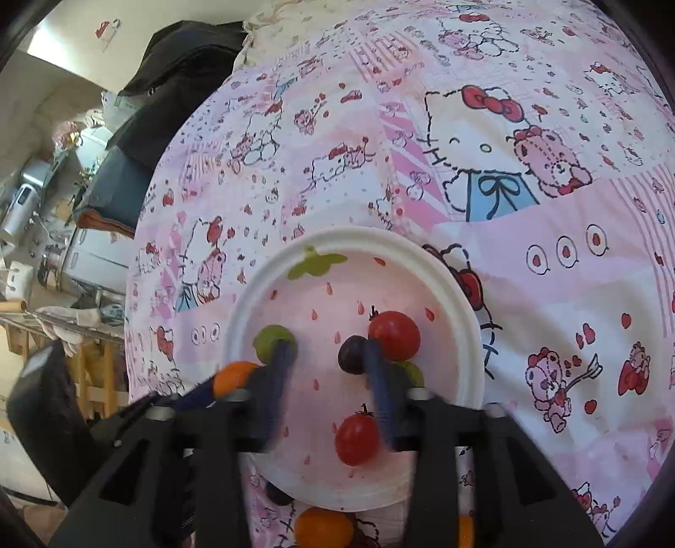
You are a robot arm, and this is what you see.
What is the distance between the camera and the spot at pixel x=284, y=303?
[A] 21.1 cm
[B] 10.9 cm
[A] 21.1 cm
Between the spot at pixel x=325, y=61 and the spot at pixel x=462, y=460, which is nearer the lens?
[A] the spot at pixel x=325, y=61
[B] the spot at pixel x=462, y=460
[B] the spot at pixel x=462, y=460
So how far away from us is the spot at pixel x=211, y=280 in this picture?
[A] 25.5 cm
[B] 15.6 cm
[A] 25.5 cm
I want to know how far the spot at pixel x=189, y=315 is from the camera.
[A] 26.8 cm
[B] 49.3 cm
[A] 26.8 cm
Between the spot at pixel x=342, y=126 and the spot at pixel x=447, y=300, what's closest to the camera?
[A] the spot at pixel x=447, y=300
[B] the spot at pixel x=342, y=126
[A] the spot at pixel x=447, y=300
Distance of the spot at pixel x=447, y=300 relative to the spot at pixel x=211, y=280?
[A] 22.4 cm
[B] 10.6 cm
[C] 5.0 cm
[A] 22.4 cm
